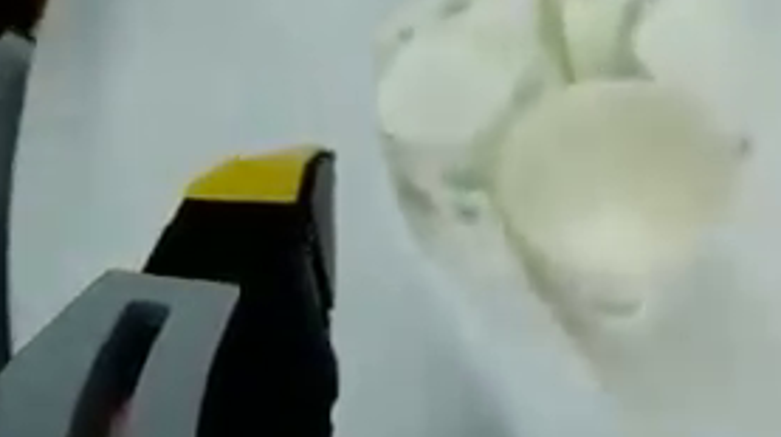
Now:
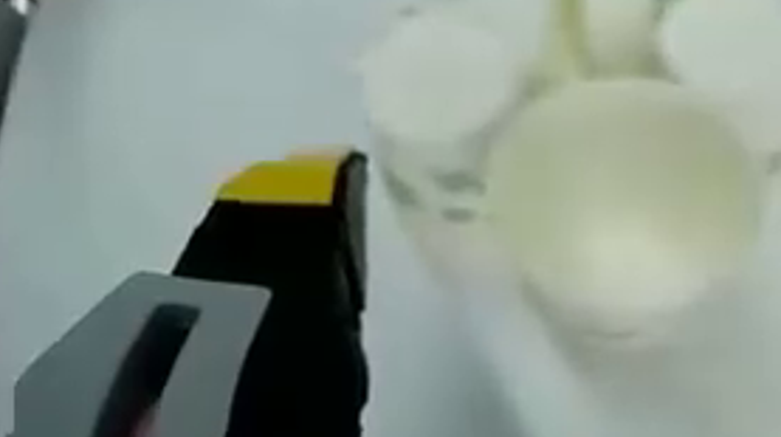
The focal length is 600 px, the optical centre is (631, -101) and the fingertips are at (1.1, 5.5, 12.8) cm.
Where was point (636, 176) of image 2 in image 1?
[622, 164]
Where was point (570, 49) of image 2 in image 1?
[555, 59]
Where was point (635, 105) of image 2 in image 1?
[619, 103]
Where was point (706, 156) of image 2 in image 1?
[682, 144]
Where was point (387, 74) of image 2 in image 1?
[399, 90]
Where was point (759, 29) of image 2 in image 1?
[727, 32]
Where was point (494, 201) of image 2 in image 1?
[499, 198]
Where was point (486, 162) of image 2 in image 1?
[490, 163]
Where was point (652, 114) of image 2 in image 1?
[634, 110]
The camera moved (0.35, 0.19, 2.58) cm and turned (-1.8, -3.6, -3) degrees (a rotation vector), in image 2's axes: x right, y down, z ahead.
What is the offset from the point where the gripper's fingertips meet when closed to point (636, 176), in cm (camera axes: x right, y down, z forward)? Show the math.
Same point in image 1: (622, 164)
Lens distortion: large, but it mostly cancels out here
With the camera's turn undone = (622, 164) rotated by (1.8, 3.6, 3) degrees = (646, 142)
Shift in y = 142 - 176 = -34 px
Pixels from centre = 142 - (-101) = 243 px
Depth = (focal length * move down - pixels from centre * move ahead) / shift = (600 * 0.19 - 243 * 2.58) / (-34) = (114 - 626.94) / (-34) = -512.94 / (-34) = 15.1 cm
Right of the camera: about 0.1 cm
Down from the camera: about 7.5 cm
From the fingertips = (right, down, depth) - fingertips = (0.1, 7.5, 15.1) - (1.1, 5.5, 12.8) = (-1.0, 2.0, 2.3) cm
Between the fingers? no
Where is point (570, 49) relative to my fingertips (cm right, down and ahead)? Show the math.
Same point in image 1: (555, 59)
Lens distortion: too large to triangulate
Depth by eye: about 21.6 cm
Right of the camera = (x - centre x) * depth / focal length = (570 - 631) * 21.6 / 600 = -2.2 cm
Down from the camera = (y - centre y) * depth / focal length = (49 - (-101)) * 21.6 / 600 = 5.4 cm
From the fingertips = (right, down, depth) - fingertips = (-2.2, 5.4, 21.6) - (1.1, 5.5, 12.8) = (-3.3, -0.1, 8.8) cm
Between the fingers? no
